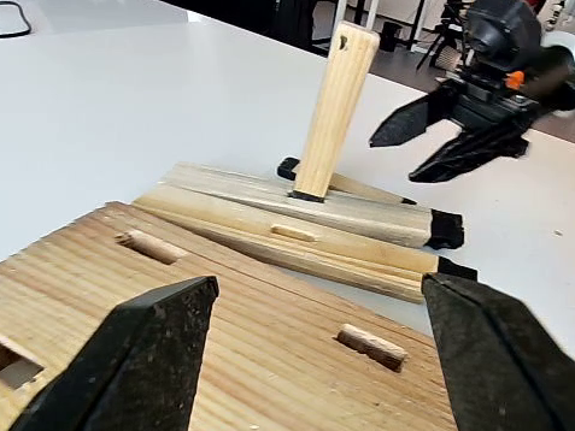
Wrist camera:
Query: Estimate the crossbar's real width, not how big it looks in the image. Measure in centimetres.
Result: 2.7 cm
